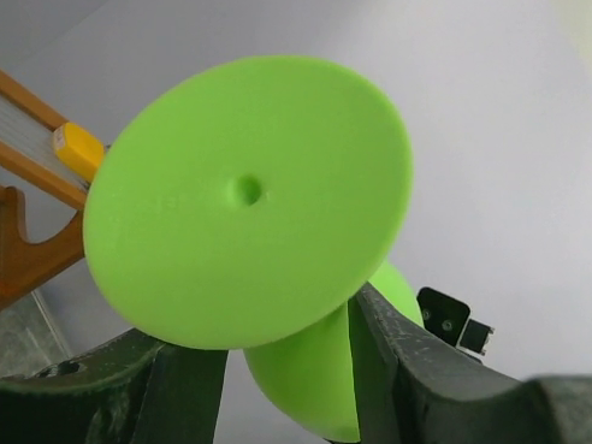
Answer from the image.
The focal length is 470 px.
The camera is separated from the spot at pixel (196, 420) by 11.0 centimeters.
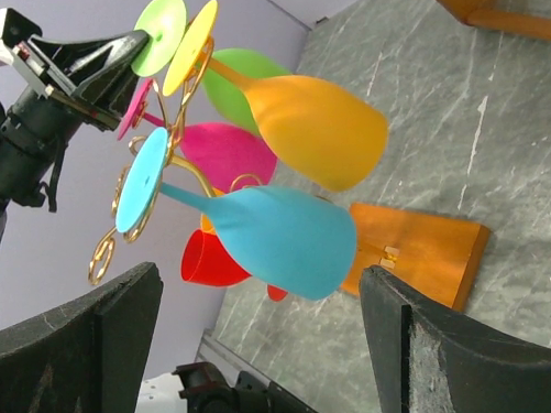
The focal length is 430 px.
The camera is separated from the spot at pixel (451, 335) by 8.2 centimeters.
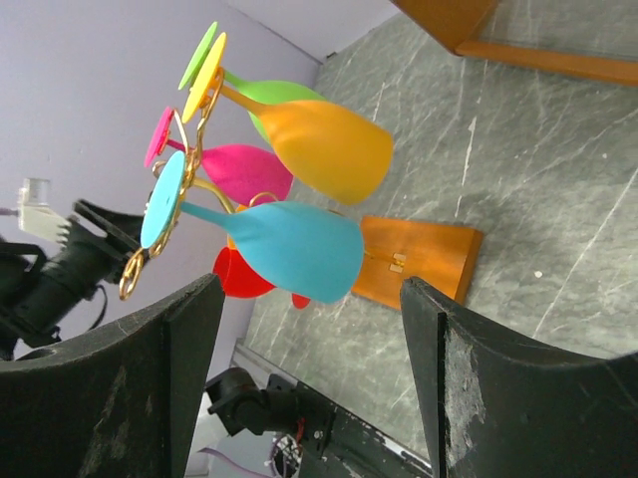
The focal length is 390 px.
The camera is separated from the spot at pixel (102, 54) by 73.7 centimeters.
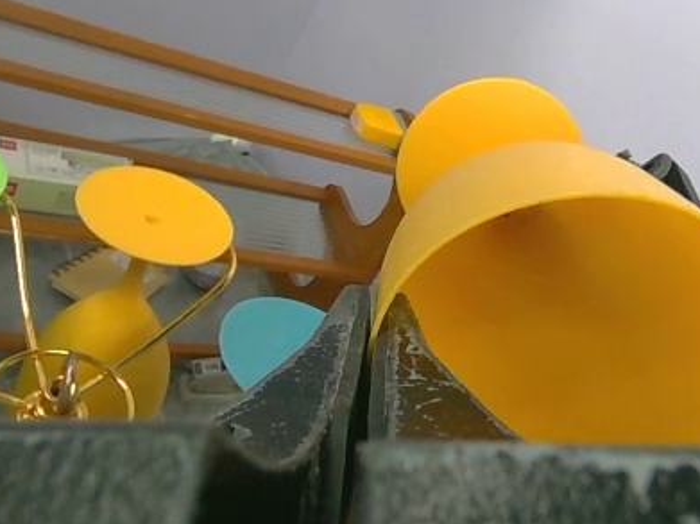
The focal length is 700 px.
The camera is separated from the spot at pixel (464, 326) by 18.4 centimeters.
